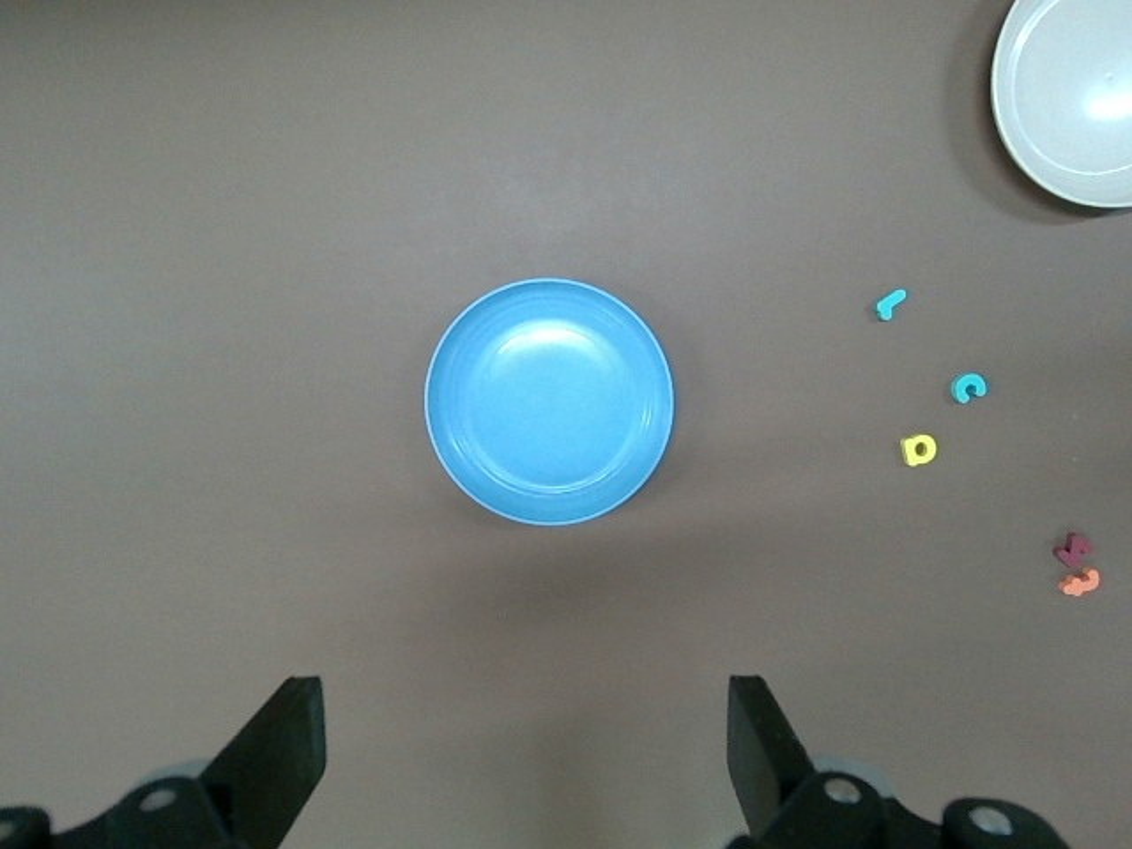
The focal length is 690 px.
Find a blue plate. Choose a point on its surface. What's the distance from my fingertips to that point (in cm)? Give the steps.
Where the fingertips would meet: pixel (528, 691), depth ~ 16.4 cm
Blue plate: pixel (550, 402), depth ~ 55.9 cm
Ahead = object depth - fingertip depth = 55.9 - 16.4 = 39.5 cm
Right of the fingertips ~ -0.6 cm
Down from the fingertips ~ -8.7 cm
Straight-line distance = sqrt(ahead**2 + right**2 + down**2) = sqrt(39.5**2 + (-0.6)**2 + (-8.7)**2) = 40.5 cm
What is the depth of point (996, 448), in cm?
56.6
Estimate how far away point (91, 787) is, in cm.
61.7
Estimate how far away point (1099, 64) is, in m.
0.518
